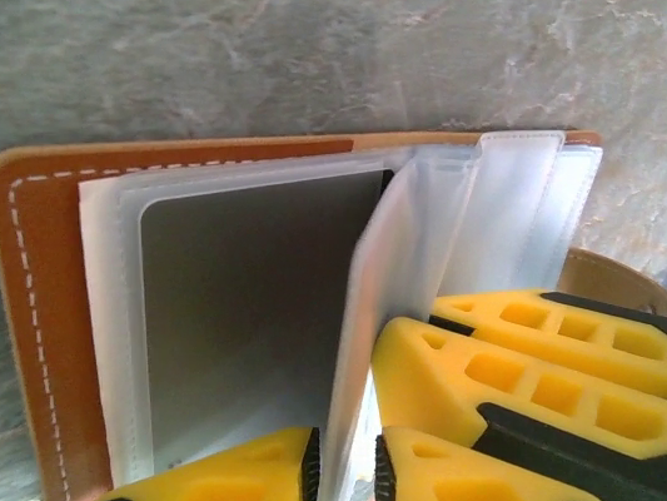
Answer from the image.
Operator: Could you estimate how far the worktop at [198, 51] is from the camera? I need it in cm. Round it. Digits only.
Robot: 7
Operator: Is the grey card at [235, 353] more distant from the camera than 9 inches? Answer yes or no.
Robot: No.
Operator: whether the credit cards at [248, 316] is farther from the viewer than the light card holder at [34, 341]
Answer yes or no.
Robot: Yes.
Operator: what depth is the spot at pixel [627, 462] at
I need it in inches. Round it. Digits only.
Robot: 3
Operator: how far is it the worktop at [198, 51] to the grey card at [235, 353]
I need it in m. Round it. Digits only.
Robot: 0.06
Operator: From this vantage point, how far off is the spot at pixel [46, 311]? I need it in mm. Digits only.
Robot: 72
